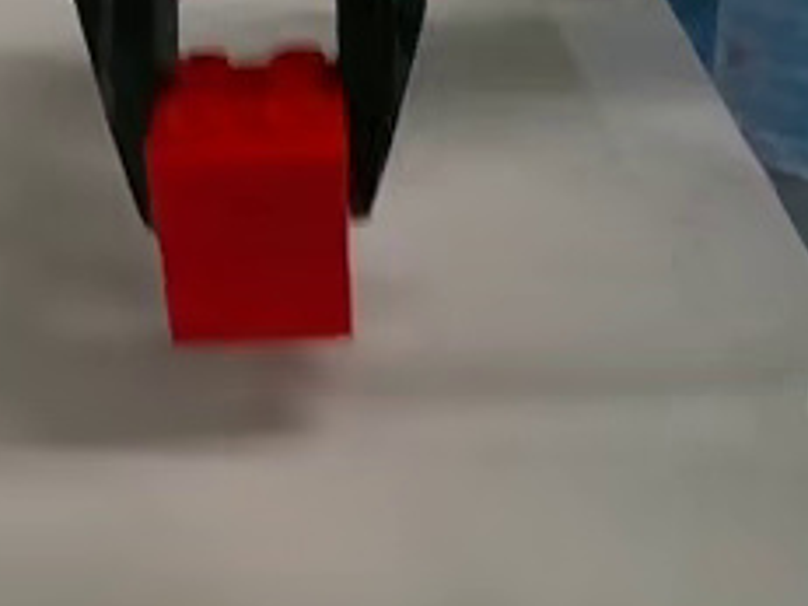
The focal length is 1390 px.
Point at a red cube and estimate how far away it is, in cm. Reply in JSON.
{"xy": [257, 194], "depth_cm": 22.2}
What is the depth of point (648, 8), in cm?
38.4
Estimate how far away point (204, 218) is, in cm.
22.5
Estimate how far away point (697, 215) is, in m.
0.291
